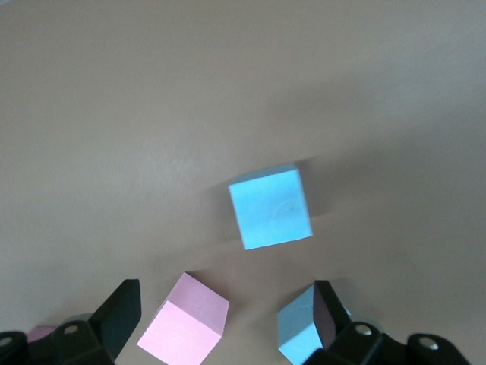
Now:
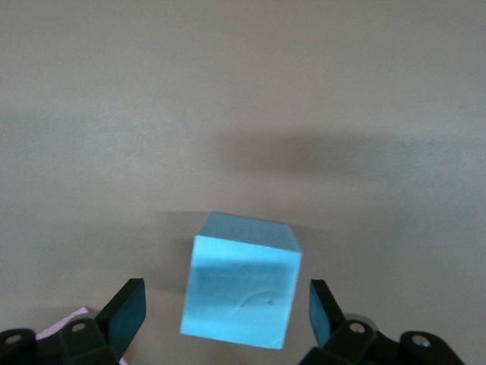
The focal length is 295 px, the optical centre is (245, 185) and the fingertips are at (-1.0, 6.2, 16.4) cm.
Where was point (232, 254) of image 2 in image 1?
[255, 187]
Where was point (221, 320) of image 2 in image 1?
[266, 232]
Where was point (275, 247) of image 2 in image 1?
[280, 172]
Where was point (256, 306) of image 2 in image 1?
[284, 215]
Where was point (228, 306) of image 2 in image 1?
[266, 221]
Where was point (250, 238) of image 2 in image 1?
[264, 175]
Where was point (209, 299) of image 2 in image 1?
[254, 221]
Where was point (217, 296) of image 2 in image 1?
[257, 218]
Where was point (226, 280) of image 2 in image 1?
[259, 206]
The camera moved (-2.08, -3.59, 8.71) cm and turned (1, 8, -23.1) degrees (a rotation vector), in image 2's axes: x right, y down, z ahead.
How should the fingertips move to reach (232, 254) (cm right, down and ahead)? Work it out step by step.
In image 1: (255, 187)
Lens distortion: small
Without the rotation = (255, 187) rotated by (-1, -8, 23.1) degrees = (212, 188)
Parallax in y = 188 − 254 = -66 px
Pixels from centre = 188 − 185 = 3 px
Depth = (focal length × move down − pixels from centre × move ahead) ÷ parallax = (295 × (-3.59) − 3 × 8.71) ÷ (-66) = (-1059.05 − 26.13) ÷ (-66) = -1085.18 ÷ (-66) = 16.4 cm
Right of the camera = (x − centre x) × depth ÷ focal length = (232 − 245) × 16.4 ÷ 295 = -0.7 cm
Down from the camera = (y − centre y) × depth ÷ focal length = (254 − 185) × 16.4 ÷ 295 = 3.8 cm
Offset = (right, down, depth) − fingertips = (-0.7, 3.8, 16.4) − (-1.0, 6.2, 16.4) = (0.3, -2.4, 0.0) cm
Would closing now pinch that exact spot? no
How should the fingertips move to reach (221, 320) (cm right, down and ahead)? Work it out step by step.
In image 1: (266, 232)
Lens distortion: small
Without the rotation = (266, 232) rotated by (-1, -8, 23.1) degrees = (205, 234)
Parallax in y = 234 − 320 = -86 px
Pixels from centre = 234 − 185 = 49 px
Depth = (focal length × move down − pixels from centre × move ahead) ÷ parallax = (295 × (-3.59) − 49 × 8.71) ÷ (-86) = (-1059.05 − 426.79) ÷ (-86) = -1485.84 ÷ (-86) = 17.3 cm
Right of the camera = (x − centre x) × depth ÷ focal length = (221 − 245) × 17.3 ÷ 295 = -1.4 cm
Down from the camera = (y − centre y) × depth ÷ focal length = (320 − 185) × 17.3 ÷ 295 = 7.9 cm
Offset = (right, down, depth) − fingertips = (-1.4, 7.9, 17.3) − (-1.0, 6.2, 16.4) = (-0.4, 1.7, 0.9) cm
Would closing now pinch that exact spot? maybe
